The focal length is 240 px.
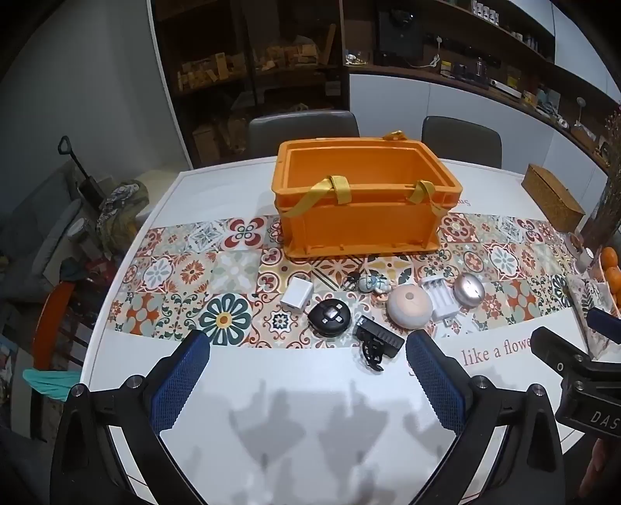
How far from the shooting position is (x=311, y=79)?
120.9cm

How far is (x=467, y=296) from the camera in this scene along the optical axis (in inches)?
12.81

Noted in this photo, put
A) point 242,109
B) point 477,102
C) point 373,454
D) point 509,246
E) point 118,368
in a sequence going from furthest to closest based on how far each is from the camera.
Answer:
point 242,109 → point 477,102 → point 509,246 → point 118,368 → point 373,454

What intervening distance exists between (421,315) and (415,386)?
0.103 m

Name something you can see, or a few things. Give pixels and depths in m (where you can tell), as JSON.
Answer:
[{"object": "small figurine keyring", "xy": [371, 282]}, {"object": "empty orange crate", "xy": [361, 218], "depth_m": 0.358}, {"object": "black clip-on light", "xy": [379, 340], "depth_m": 0.295}, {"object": "black round gadget", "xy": [329, 317], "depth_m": 0.323}, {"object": "beige dome", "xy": [410, 305], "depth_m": 0.316}, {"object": "white battery charger", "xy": [441, 297], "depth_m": 0.346}]

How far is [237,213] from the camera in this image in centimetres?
53.1

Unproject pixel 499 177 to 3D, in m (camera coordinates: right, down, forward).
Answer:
(0.686, -0.309, 0.605)

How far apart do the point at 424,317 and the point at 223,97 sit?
5.722ft

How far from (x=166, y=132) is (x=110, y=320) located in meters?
1.459

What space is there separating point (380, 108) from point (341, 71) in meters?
0.255

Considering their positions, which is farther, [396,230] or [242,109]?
[242,109]

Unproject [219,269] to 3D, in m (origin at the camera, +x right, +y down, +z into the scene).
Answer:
(-0.166, 0.010, 0.428)

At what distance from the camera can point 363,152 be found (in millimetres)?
434

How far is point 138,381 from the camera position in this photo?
0.064 metres

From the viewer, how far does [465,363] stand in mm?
278

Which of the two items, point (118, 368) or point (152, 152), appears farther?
point (152, 152)

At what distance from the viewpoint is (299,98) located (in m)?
1.179

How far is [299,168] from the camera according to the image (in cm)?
46.4
